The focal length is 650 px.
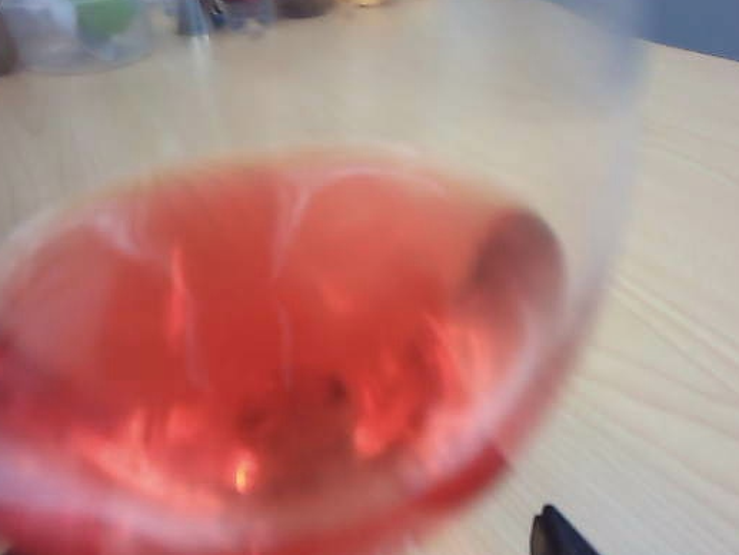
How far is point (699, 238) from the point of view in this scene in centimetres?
32.2

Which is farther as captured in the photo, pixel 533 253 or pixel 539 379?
pixel 533 253

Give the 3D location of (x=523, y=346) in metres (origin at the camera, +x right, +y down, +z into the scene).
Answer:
(0.063, 0.028, 0.263)

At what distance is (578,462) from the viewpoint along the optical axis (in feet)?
0.70

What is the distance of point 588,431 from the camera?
0.22 meters

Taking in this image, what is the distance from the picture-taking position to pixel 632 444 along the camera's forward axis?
0.22 meters

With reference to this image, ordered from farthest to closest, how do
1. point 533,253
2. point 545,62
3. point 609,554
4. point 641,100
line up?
point 545,62 > point 641,100 > point 533,253 > point 609,554

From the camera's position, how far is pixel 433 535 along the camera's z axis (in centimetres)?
19.5

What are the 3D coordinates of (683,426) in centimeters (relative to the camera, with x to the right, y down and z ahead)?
(10.7, 5.1, 22.2)

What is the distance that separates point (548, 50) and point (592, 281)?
1.348ft

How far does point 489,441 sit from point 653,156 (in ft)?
0.87

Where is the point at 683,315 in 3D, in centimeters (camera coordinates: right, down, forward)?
(13.1, 1.6, 27.1)

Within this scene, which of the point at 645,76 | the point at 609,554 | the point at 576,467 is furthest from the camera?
the point at 645,76

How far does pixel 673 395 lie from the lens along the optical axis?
0.23 m

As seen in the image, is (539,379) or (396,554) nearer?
(396,554)

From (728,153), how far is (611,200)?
10.3cm

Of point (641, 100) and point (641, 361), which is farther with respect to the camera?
point (641, 100)

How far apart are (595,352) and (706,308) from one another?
0.193ft

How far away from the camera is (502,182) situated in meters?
0.40

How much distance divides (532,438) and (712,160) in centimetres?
26.3

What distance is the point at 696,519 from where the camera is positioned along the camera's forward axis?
191mm

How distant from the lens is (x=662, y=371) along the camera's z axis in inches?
9.64
